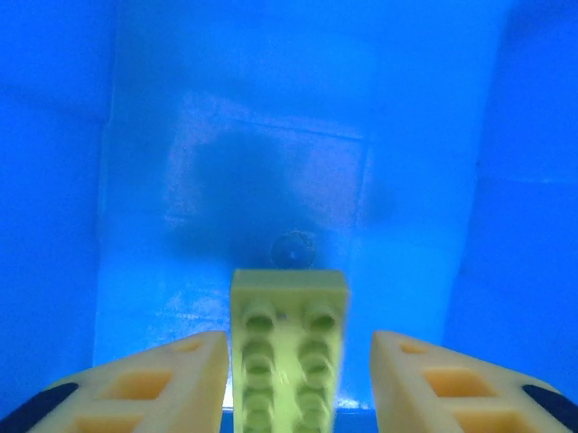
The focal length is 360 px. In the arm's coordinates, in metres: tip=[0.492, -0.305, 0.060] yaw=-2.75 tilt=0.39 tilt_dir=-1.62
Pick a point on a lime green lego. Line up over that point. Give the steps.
Lime green lego: pixel (289, 351)
Where the gripper would land: (291, 332)
Error right in the image: about 0.000 m
Error up in the image: about -0.006 m
Image right, in the arm's axes = (cos(yaw), sin(yaw)) = (cos(-2.75), sin(-2.75)) = (-0.924, -0.382)
Image up, in the arm's axes = (-sin(yaw), cos(yaw)) = (0.382, -0.924)
Move = error right * image right + error up * image up = 0.000 * (-0.924, -0.382) + (-0.006) * (0.382, -0.924) = (-0.002, 0.006) m
Target = tip + move = (0.492, -0.305) + (-0.002, 0.006) = (0.490, -0.299) m
Length of the move = sqrt((-0.002)^2 + 0.006^2) = 0.006 m
Lined up before the move (within 0.02 m)? 0.006 < 0.02, so yes
